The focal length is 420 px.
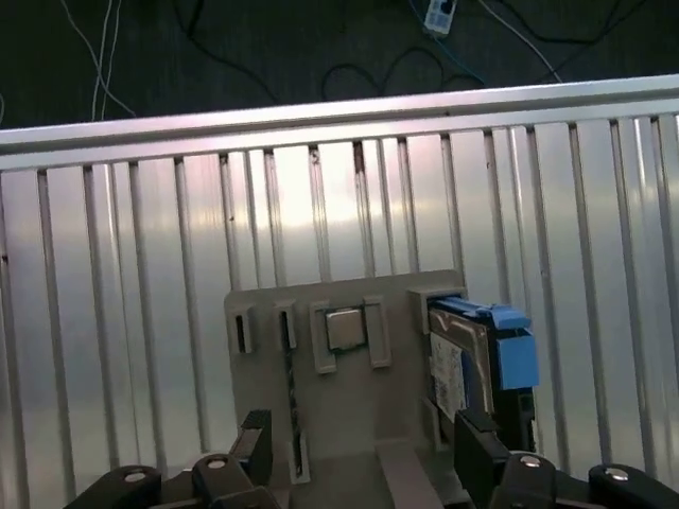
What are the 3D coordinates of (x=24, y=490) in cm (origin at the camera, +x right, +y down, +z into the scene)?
(-27.1, 19.9, 36.1)

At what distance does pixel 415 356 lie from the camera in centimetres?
36.5

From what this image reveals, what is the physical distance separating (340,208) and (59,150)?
0.254 meters

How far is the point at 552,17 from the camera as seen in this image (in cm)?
125.7

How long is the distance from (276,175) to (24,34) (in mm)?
1332

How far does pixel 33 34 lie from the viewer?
1212mm

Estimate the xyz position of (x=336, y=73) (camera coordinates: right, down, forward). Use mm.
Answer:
(-3, -547, 1224)

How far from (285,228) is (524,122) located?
0.781 ft

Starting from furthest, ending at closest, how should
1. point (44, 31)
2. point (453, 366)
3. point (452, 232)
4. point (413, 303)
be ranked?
1. point (44, 31)
2. point (452, 232)
3. point (413, 303)
4. point (453, 366)

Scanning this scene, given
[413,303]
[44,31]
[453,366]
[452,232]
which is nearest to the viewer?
[453,366]

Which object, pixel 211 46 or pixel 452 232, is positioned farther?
pixel 211 46

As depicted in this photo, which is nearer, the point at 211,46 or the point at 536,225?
the point at 536,225

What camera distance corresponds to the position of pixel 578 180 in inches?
15.30

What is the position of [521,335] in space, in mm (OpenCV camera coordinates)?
(96, 39, 220)

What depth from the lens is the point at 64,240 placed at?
1.203 feet

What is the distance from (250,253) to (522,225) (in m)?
0.247

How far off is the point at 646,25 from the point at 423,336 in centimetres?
148.3

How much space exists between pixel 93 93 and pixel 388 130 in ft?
3.879

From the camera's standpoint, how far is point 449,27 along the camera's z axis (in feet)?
4.023

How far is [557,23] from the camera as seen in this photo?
1258 mm

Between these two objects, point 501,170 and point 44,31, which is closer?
point 501,170

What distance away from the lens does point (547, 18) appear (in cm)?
125.6

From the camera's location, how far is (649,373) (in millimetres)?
382
